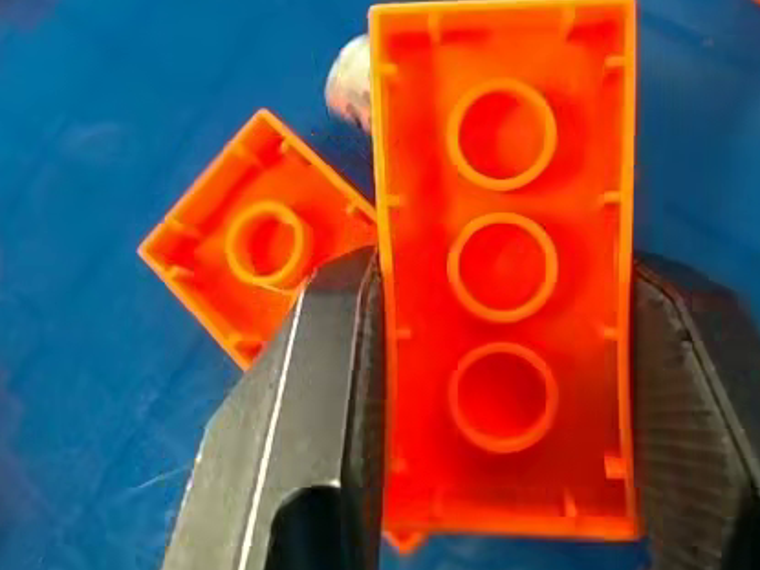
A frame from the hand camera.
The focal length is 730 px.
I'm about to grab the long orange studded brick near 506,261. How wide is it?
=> Somewhere near 0.030 metres.
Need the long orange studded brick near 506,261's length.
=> That's around 0.065 metres.
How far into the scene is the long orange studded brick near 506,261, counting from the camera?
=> The long orange studded brick near 506,261 sits about 0.091 metres away.
